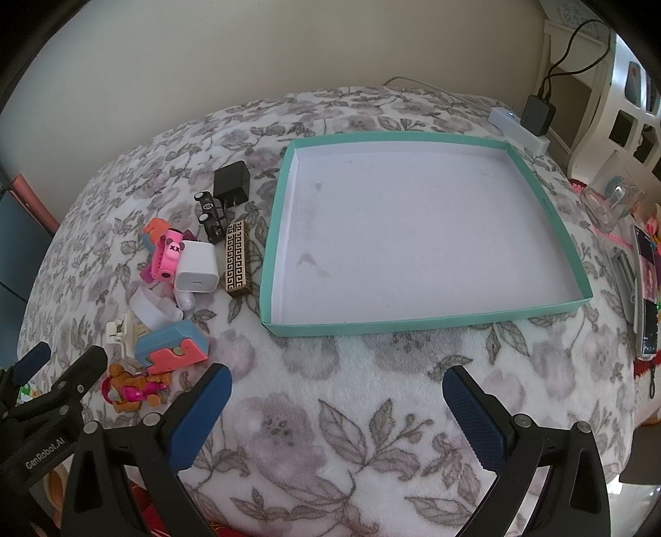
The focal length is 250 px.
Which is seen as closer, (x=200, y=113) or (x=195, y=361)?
(x=195, y=361)

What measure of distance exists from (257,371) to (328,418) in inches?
2.61

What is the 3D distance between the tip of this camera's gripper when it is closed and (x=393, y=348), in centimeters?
6.9

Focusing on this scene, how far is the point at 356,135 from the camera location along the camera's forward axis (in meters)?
0.265

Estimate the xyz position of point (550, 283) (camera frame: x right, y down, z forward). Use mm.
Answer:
(212, -8, 184)

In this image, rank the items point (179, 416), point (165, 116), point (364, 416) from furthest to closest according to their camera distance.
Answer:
point (165, 116) > point (364, 416) > point (179, 416)

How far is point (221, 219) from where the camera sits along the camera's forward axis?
23.6 cm

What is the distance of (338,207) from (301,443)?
0.215 m

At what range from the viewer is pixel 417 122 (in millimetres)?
314

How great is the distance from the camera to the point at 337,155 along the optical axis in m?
0.287

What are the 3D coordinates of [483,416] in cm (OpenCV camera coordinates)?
(5.1, 4.3, 6.9)

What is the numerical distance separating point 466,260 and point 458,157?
0.542 feet

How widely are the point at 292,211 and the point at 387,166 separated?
0.125 metres

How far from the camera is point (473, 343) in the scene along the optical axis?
17.5 centimetres

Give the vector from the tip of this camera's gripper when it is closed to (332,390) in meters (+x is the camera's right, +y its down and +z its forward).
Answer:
(-0.003, 0.036, 0.045)

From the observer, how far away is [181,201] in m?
0.302

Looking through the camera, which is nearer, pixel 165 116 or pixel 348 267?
pixel 348 267

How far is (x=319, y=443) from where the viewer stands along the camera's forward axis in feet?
0.516

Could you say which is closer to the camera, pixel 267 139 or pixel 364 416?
pixel 364 416

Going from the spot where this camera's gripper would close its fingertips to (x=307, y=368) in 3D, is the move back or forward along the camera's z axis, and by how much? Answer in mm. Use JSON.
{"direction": "forward", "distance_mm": 55}

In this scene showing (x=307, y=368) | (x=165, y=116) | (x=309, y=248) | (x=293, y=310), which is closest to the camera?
(x=307, y=368)

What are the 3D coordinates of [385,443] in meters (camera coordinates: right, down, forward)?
(0.035, 0.106, 0.152)

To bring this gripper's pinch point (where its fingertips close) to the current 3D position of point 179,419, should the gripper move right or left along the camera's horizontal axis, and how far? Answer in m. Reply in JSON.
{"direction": "left", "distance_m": 0.053}

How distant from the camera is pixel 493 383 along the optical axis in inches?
6.25

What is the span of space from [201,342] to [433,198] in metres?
0.261

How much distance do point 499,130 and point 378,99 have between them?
22.8 cm

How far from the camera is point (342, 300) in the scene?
0.204 metres
